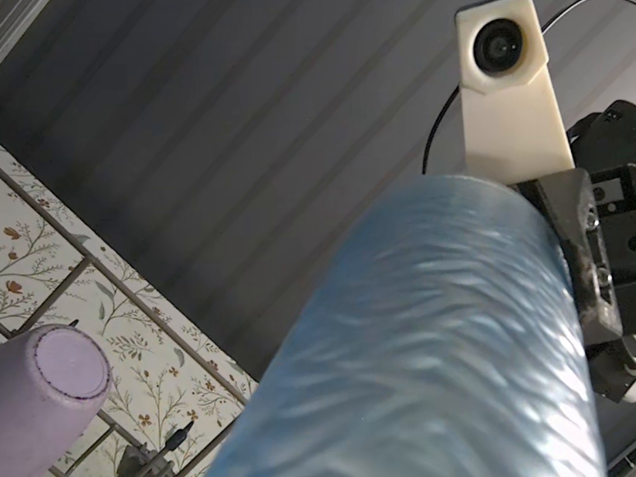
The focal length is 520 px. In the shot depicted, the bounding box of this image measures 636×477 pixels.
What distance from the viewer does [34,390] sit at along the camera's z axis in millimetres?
295

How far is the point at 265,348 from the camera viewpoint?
77.1cm

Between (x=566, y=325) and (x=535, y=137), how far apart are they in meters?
0.116

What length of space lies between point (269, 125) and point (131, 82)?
17.8 centimetres

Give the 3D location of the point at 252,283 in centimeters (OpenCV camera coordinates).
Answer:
(-8.5, 5.9, 74.9)

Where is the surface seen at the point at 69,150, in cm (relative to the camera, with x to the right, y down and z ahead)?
(-31.3, -10.7, 73.3)

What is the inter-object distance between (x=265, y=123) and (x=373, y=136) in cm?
14.0

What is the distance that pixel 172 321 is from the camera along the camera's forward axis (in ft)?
2.271

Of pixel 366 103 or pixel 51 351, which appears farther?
pixel 366 103

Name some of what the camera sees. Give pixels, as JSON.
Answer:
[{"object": "blue cup", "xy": [421, 409]}]

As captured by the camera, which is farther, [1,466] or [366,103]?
[366,103]

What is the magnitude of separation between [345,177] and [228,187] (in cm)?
15.6

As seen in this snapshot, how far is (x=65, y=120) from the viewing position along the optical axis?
2.376ft

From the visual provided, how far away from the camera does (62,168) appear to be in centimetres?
74.0

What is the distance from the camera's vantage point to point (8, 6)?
0.678 metres

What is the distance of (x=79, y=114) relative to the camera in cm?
71.9

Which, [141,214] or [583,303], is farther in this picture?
[141,214]

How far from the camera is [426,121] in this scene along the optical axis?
0.664 m
